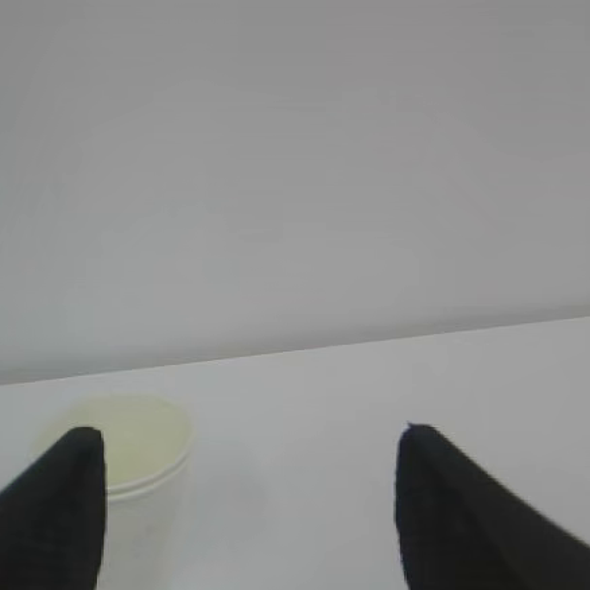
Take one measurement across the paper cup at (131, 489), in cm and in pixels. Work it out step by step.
True size ≈ 9.7 cm
Endpoints: (101, 398), (165, 588)
Size in the image = √((165 − 101)² + (588 − 398)²) = 200 px
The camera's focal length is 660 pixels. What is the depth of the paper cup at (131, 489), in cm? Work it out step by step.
Depth = focal length × true size ÷ size in the image = 660 × 9.7 ÷ 200 = 32.0 cm
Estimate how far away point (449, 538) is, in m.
0.093
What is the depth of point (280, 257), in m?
0.521
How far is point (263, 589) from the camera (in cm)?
32.9
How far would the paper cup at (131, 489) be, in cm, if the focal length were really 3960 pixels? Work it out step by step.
Depth = focal length × true size ÷ size in the image = 3960 × 9.7 ÷ 200 = 192.1 cm
